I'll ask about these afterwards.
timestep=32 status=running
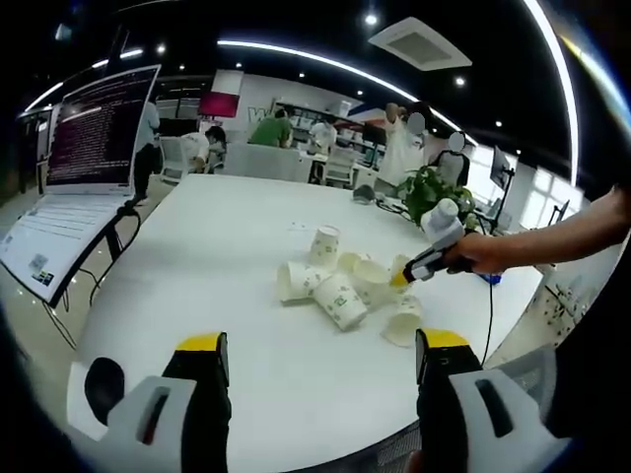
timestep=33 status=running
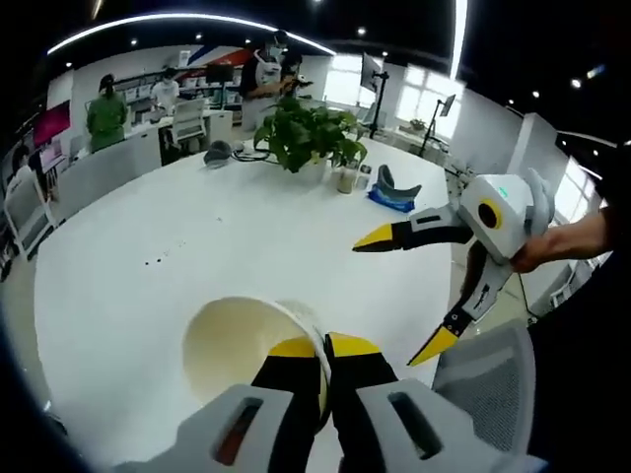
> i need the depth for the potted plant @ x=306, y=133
59.2 centimeters.
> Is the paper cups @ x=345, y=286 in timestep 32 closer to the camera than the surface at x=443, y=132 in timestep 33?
Yep.
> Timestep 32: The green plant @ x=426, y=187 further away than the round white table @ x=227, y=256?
Yep.
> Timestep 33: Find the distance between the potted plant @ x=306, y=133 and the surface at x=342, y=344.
62.8 centimeters.
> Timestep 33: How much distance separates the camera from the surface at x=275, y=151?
69.7 centimeters.
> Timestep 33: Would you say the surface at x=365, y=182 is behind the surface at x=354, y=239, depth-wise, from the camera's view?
Yep.
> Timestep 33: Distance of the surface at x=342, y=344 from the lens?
9.0 centimeters.
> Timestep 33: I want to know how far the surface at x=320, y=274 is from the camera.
43.8 centimeters.
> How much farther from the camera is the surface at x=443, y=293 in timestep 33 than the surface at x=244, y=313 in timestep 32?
12.1 centimeters.
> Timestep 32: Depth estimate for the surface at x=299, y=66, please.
348.7 centimeters.
